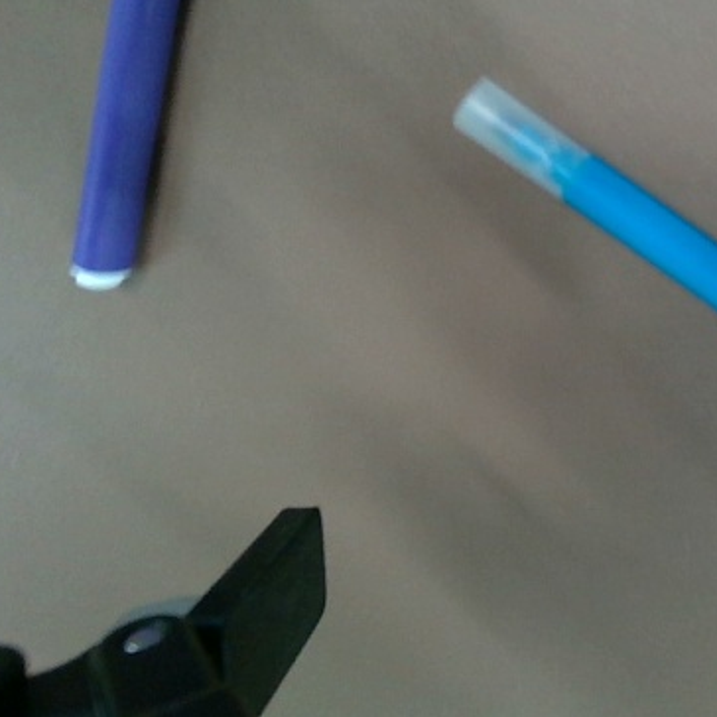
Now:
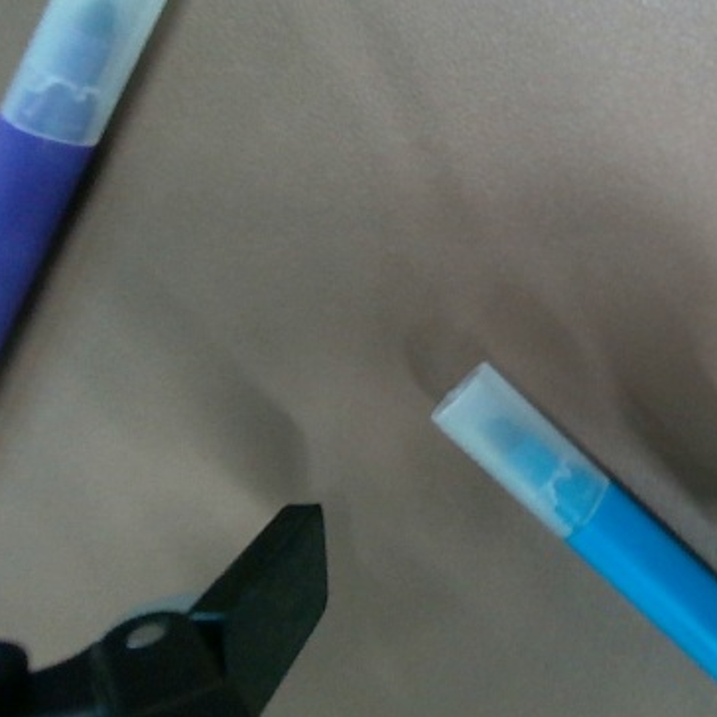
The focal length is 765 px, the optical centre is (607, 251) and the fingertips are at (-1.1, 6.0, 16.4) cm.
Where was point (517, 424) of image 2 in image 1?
[513, 117]
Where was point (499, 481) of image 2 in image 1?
[509, 162]
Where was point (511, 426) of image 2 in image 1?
[508, 120]
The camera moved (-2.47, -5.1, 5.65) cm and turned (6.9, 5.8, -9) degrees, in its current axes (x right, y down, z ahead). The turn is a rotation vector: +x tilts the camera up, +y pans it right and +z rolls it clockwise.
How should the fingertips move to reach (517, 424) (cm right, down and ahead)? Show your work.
Match in image 1: (513, 117)
Lens distortion: small
Corrected for the turn = (513, 117) rotated by (-6.9, -5.8, 9) degrees = (450, 190)
Disparity in y = 190 − 424 = -234 px
Pixels from centre = 190 − 251 = -61 px
Depth = (focal length × move down − pixels from centre × move ahead) ÷ disparity = (765 × (-5.1) − (-61) × 5.65) ÷ (-234) = (-3901.5 − (-344.65)) ÷ (-234) = -3556.85 ÷ (-234) = 15.2 cm
Right of the camera = (x − centre x) × depth ÷ focal length = (517 − 607) × 15.2 ÷ 765 = -1.8 cm
Down from the camera = (y − centre y) × depth ÷ focal length = (424 − 251) × 15.2 ÷ 765 = 3.4 cm
From the fingertips = (right, down, depth) − fingertips = (-1.8, 3.4, 15.2) − (-1.1, 6.0, 16.4) = (-0.7, -2.6, -1.2) cm
Between the fingers? no
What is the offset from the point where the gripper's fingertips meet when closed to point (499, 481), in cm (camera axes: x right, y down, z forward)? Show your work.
Match in image 1: (509, 162)
Lens distortion: small
Corrected for the turn = (509, 162) rotated by (-6.9, -5.8, 9) degrees = (438, 233)
Disparity in y = 233 − 481 = -248 px
Pixels from centre = 233 − 251 = -18 px
Depth = (focal length × move down − pixels from centre × move ahead) ÷ disparity = (765 × (-5.1) − (-18) × 5.65) ÷ (-248) = (-3901.5 − (-101.7)) ÷ (-248) = -3799.8 ÷ (-248) = 15.3 cm
Right of the camera = (x − centre x) × depth ÷ focal length = (499 − 607) × 15.3 ÷ 765 = -2.2 cm
Down from the camera = (y − centre y) × depth ÷ focal length = (481 − 251) × 15.3 ÷ 765 = 4.6 cm
From the fingertips = (right, down, depth) − fingertips = (-2.2, 4.6, 15.3) − (-1.1, 6.0, 16.4) = (-1.1, -1.4, -1.1) cm
Between the fingers? maybe
